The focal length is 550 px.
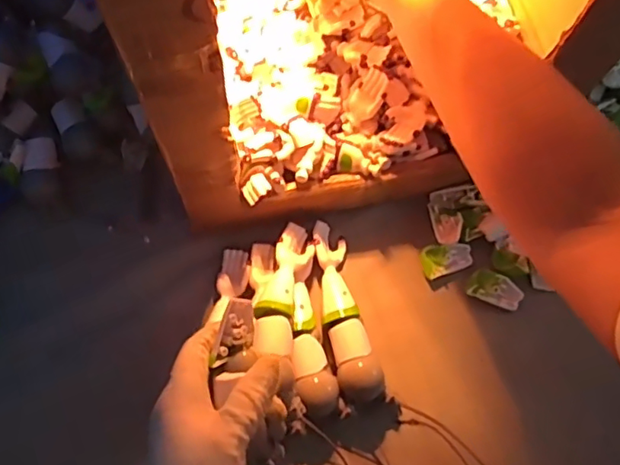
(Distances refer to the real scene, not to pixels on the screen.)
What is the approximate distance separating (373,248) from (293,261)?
84 mm

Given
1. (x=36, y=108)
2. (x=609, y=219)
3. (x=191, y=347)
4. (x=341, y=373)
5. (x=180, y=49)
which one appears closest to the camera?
(x=180, y=49)

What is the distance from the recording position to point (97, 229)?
1.659 ft

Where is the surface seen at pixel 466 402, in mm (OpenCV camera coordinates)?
(128, 139, 487)

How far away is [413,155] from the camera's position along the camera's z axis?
482 millimetres

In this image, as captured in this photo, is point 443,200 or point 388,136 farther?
point 443,200

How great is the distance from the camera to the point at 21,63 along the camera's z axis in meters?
0.44

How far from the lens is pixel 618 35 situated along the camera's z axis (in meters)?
0.37

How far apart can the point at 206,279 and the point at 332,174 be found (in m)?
0.16

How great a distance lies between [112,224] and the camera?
509 millimetres

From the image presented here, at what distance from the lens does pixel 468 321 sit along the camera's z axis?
50.4cm

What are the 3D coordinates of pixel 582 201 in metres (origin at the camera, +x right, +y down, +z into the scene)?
(0.141, -0.018, 0.302)

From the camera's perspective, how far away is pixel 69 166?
19.47 inches

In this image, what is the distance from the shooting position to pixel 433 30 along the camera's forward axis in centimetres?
34.9

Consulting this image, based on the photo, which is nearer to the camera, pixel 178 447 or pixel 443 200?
pixel 178 447

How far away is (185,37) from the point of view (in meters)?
0.26

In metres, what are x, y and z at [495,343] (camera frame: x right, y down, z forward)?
(0.157, 0.093, 0.499)

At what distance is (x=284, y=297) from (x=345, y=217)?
112 millimetres

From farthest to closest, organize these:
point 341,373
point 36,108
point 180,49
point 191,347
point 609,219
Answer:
point 36,108 > point 341,373 > point 191,347 > point 609,219 > point 180,49

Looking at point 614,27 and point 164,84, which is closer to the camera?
point 164,84

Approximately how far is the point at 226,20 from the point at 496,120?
0.890ft

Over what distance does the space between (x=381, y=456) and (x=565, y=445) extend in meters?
0.15

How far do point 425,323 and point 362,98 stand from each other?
0.20 metres
